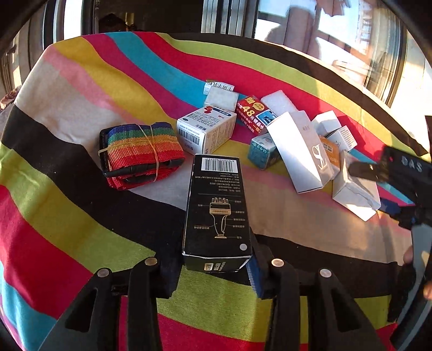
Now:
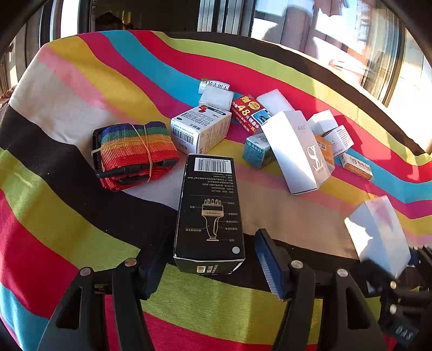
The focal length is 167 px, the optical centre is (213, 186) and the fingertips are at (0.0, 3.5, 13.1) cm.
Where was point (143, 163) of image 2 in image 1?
[149, 163]
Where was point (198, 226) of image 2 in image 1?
[207, 224]
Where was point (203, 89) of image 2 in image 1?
[208, 90]
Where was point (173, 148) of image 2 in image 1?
[179, 148]
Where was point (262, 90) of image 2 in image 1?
[266, 91]
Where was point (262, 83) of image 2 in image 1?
[266, 84]
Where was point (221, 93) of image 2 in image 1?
[226, 94]
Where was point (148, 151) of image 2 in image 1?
[155, 151]
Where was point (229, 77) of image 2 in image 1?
[233, 78]
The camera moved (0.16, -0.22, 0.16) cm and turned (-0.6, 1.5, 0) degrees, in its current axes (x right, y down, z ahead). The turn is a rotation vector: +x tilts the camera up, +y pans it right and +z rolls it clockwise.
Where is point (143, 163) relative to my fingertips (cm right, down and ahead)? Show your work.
Match in image 1: (149, 163)
Lens distortion: small
With the camera's turn undone = (149, 163) rotated by (0.6, -1.5, 0) degrees = (144, 161)
Disparity in y = 161 - 163 = -2 px, too small to triangulate
Depth by eye ≈ 13.8 cm
Right of the camera ≈ -6.3 cm
Down from the camera ≈ -2.0 cm
From the fingertips = (right, down, depth) - fingertips = (-6.3, -2.0, 13.8) - (0.0, 3.5, 13.1) = (-6.3, -5.5, 0.7) cm
Between the fingers? no
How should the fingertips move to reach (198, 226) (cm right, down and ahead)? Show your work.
Match in image 1: (207, 224)
Lens distortion: small
With the camera's turn undone = (207, 224) rotated by (0.6, -1.5, 0) degrees = (203, 222)
Disparity in x = 203 - 198 = 5 px, too small to triangulate
Depth by eye ≈ 9.2 cm
Right of the camera = (x - centre x) * depth / focal length = (198 - 213) * 9.2 / 167 = -0.8 cm
Down from the camera = (y - centre y) * depth / focal length = (226 - 186) * 9.2 / 167 = 2.2 cm
From the fingertips = (right, down, depth) - fingertips = (-0.8, 2.2, 9.2) - (0.0, 3.5, 13.1) = (-0.8, -1.3, -3.9) cm
Between the fingers? no
